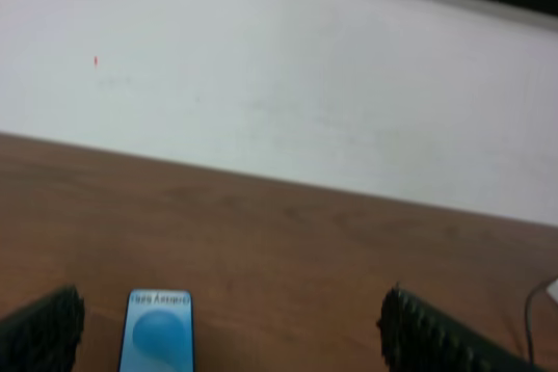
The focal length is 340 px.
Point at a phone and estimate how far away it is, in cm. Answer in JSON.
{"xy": [157, 337], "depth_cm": 36.0}
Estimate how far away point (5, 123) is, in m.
0.61
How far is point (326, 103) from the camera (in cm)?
60.2
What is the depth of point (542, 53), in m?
0.56
